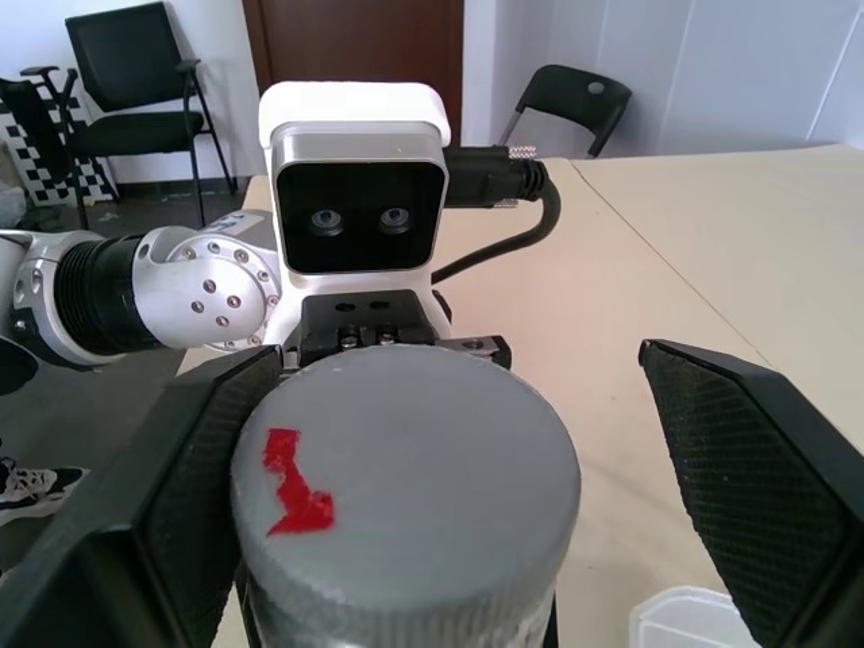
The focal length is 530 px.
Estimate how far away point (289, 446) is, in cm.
7.3
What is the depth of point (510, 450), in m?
0.074
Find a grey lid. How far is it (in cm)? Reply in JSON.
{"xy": [446, 465], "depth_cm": 7.1}
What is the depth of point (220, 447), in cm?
7.0
